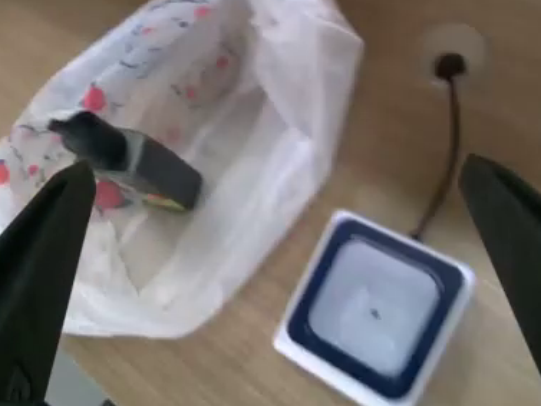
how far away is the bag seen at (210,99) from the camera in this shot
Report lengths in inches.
17.4

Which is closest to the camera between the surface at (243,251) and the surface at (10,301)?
surface at (10,301)

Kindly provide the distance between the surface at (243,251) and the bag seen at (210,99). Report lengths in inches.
6.8

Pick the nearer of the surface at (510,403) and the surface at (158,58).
surface at (510,403)

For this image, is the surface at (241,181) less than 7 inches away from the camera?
No.

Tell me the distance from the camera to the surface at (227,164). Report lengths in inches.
16.4

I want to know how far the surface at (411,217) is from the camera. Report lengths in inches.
14.4

